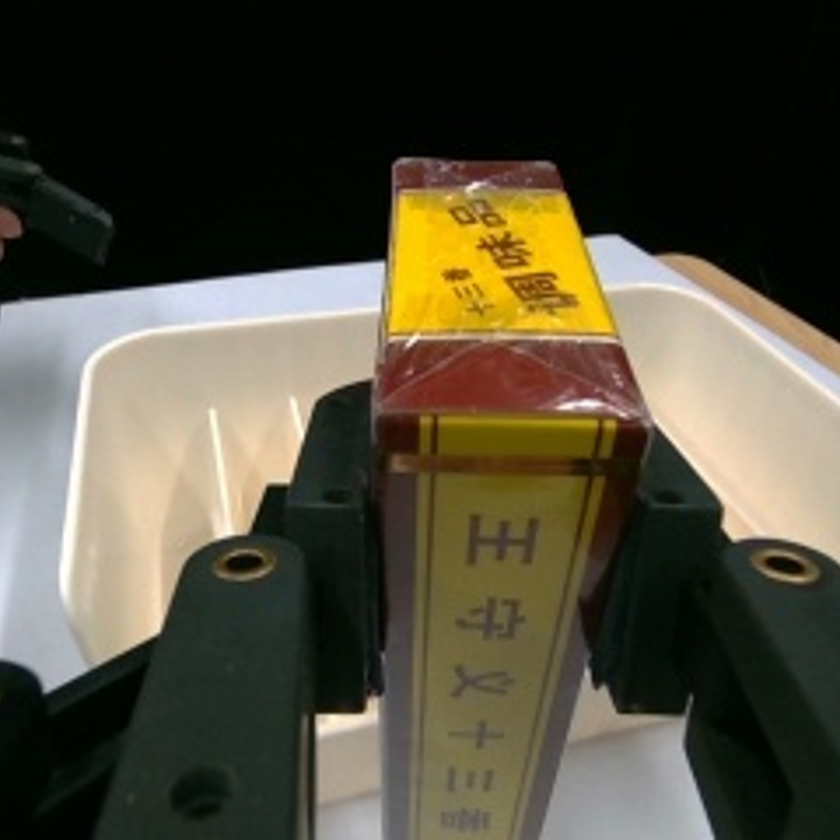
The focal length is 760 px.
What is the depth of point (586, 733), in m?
0.235
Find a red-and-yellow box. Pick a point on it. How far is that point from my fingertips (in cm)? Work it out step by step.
Where the fingertips would meet: at (464, 463), depth ≈ 11.2 cm
Red-and-yellow box: at (512, 411), depth ≈ 6.4 cm
Forward = object depth − fingertip depth = 6.4 − 11.2 = -4.8 cm
Right of the fingertips ≈ 0.0 cm
Down from the fingertips ≈ -0.7 cm
Straight-line distance = √(forward² + right² + down²) = √((-4.8)² + 0.0² + (-0.7)²) = 4.9 cm
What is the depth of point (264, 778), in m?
0.046
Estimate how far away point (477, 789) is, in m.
0.100
